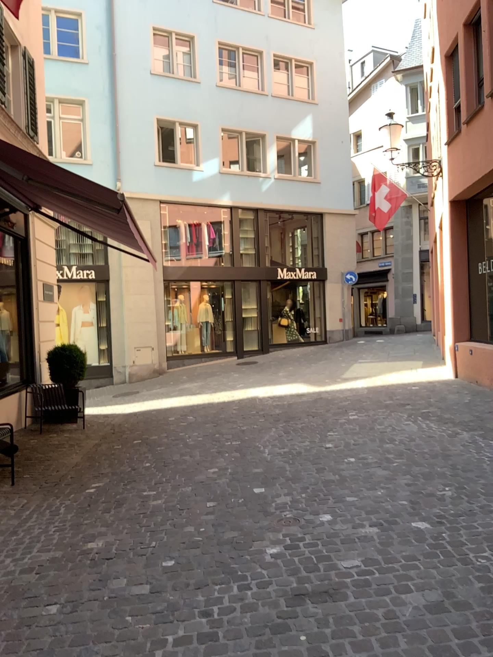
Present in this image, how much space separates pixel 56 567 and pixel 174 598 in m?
0.92

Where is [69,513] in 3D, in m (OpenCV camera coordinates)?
(-1.36, 1.42, 4.19)

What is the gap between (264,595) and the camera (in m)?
2.64

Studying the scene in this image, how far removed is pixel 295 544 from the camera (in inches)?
126

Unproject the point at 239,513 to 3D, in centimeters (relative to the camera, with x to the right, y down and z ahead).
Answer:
(-6, 130, 383)

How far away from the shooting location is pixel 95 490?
4.73 metres

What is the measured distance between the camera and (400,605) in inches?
96.3

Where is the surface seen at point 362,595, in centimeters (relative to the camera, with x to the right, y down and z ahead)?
(53, 126, 256)

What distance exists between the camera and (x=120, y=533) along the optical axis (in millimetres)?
3664

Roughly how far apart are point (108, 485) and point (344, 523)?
232cm

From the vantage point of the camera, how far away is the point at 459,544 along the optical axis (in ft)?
9.98

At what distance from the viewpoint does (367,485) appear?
13.7ft

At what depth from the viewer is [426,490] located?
3936 millimetres

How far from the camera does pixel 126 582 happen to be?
292 centimetres
